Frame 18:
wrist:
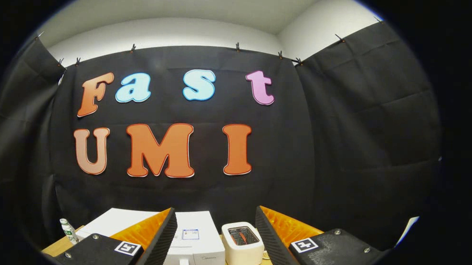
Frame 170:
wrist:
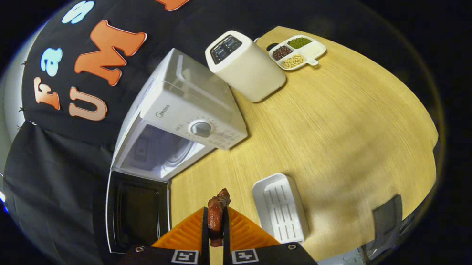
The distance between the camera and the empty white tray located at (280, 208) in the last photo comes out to 25.6 cm.
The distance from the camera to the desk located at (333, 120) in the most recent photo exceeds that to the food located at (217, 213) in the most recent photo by 16.7 cm.
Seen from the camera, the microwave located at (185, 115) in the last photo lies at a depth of 26.8 cm.
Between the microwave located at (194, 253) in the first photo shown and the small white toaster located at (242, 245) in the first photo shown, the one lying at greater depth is the small white toaster.
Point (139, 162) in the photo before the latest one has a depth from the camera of 64.3 cm.
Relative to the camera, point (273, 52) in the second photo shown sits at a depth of 41.7 cm.
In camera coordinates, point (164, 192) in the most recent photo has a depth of 50.7 cm.
